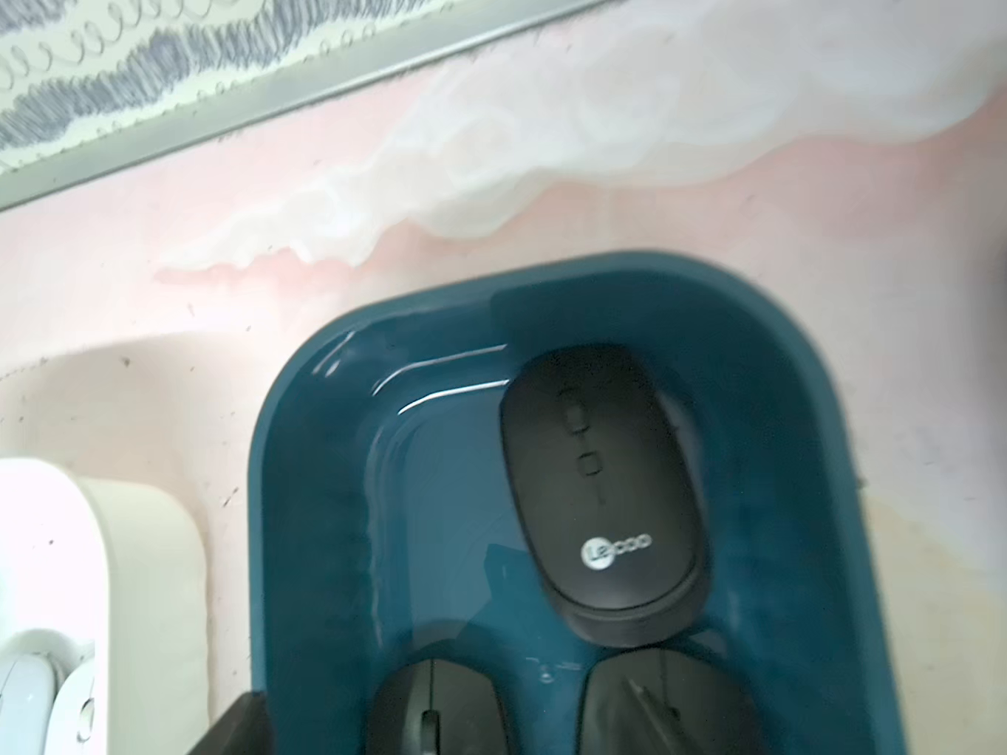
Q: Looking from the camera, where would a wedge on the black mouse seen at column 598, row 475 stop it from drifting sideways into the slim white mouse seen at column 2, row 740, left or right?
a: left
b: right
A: a
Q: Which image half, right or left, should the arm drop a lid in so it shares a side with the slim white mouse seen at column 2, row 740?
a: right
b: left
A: b
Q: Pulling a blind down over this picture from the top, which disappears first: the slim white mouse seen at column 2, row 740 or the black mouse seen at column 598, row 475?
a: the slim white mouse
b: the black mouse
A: b
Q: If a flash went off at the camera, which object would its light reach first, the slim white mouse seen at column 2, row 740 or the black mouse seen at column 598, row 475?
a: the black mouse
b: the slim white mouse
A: a
